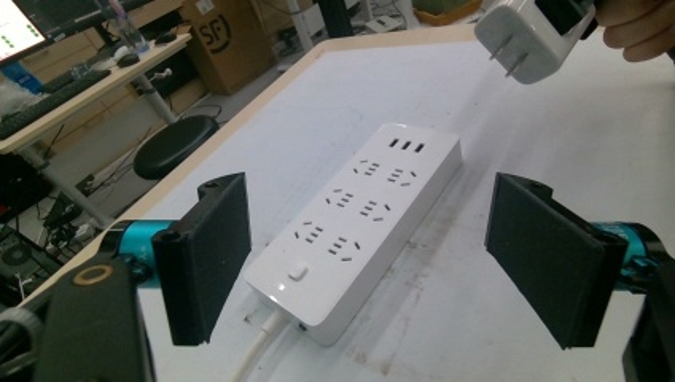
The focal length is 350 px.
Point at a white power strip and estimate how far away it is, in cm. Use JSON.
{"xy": [358, 231], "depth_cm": 27.0}
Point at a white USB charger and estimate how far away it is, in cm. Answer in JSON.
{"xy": [530, 38], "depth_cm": 17.7}
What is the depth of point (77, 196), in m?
1.583
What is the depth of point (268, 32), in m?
2.871
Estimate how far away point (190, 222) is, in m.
0.078
